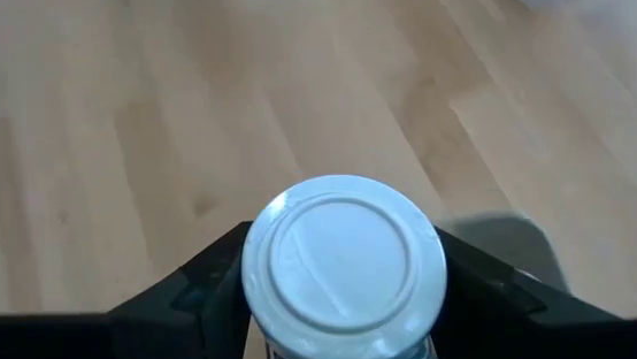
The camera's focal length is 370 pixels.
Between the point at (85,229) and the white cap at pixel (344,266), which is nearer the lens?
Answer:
Out of the white cap at pixel (344,266) and the point at (85,229), closest to the camera is the white cap at pixel (344,266).
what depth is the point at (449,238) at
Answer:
Measured from the camera, the point at (449,238) is 91 mm away.
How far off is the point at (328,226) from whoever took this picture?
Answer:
The point at (328,226) sits 86 mm from the camera.
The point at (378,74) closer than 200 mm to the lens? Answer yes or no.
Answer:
No
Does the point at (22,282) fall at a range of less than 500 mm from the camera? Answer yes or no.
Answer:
Yes
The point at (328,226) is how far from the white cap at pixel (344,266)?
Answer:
The distance separating the white cap at pixel (344,266) and the point at (328,226) is roughly 10 mm.
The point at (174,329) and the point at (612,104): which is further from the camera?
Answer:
Of the pair the point at (174,329) and the point at (612,104), the one farther out is the point at (612,104).
